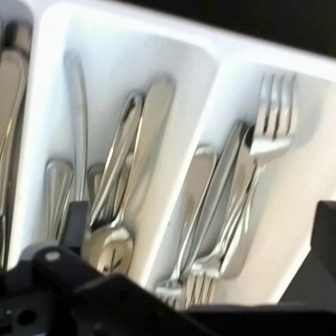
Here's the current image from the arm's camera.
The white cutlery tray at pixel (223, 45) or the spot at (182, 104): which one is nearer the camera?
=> The white cutlery tray at pixel (223, 45).
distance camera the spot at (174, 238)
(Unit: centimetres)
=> Around 31.5 centimeters.
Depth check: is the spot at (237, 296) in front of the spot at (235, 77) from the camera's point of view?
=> Nope.
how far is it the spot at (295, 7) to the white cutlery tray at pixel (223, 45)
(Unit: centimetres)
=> Around 6.9 centimeters.
